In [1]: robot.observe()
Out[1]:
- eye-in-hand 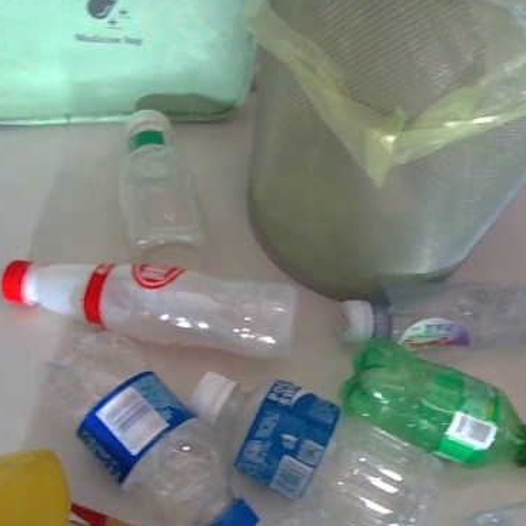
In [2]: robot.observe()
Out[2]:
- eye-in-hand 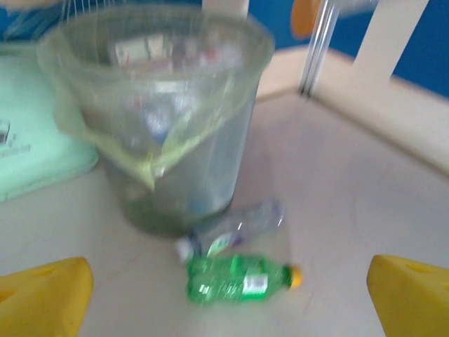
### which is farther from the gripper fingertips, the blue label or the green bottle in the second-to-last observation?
the green bottle

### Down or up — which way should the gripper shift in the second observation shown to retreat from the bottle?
up

